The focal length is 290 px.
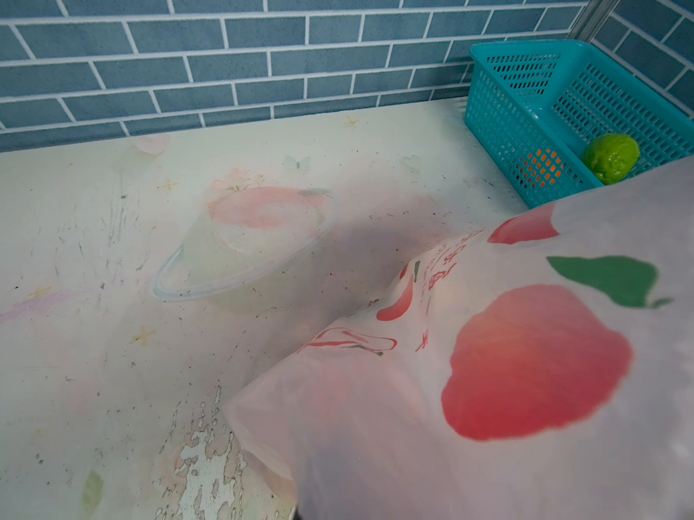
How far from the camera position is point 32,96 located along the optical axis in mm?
405

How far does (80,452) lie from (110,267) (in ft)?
0.628

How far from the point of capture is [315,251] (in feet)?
1.289

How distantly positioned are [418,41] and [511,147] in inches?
9.76

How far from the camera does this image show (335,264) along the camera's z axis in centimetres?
38.7

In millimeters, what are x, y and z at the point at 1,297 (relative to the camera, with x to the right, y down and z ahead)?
(-393, 38, 303)

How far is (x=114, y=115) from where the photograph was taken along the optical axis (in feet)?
1.511

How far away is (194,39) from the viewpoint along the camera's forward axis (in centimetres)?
43.1

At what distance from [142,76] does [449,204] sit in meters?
0.500

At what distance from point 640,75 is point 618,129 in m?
0.143

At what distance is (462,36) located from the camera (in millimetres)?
587

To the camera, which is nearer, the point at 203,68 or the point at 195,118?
the point at 203,68

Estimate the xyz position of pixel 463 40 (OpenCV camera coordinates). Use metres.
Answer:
(0.214, -0.380, 0.592)

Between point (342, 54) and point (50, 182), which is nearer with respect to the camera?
point (50, 182)

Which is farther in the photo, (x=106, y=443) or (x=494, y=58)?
(x=494, y=58)

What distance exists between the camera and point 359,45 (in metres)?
0.526

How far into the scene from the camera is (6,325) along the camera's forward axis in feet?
0.945
